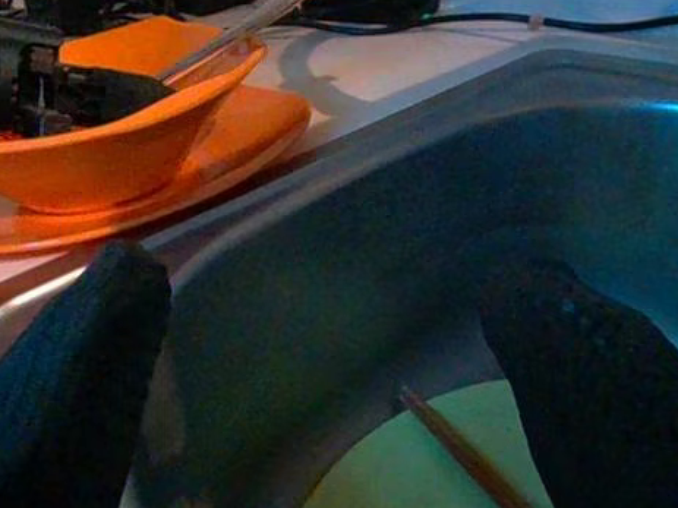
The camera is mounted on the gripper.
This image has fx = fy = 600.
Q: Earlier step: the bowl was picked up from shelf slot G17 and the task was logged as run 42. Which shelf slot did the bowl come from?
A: Slot G17.
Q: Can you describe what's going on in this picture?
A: Two dark gripper fingers reach over a grey basin that looks like a sink, with a pale green round item and a thin brown stick in it. On the light counter beside it, an orange bowl sits on an orange plate and holds some black items. A dark cable runs along the back.
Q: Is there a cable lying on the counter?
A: Yes, a dark cable runs along the back of the counter.
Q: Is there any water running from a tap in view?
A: No, none is visible.
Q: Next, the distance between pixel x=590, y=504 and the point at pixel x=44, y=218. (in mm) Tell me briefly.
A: roughly 279 millimeters
